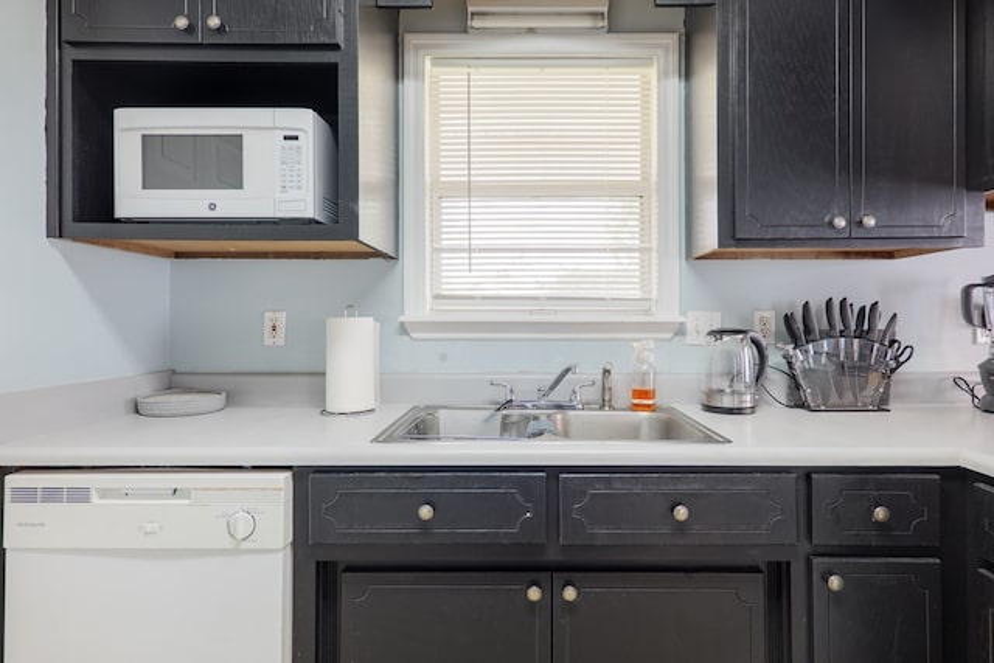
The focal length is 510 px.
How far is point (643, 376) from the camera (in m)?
1.75
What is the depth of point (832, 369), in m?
1.67
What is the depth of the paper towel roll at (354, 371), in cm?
160.4
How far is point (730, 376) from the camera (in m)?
1.61
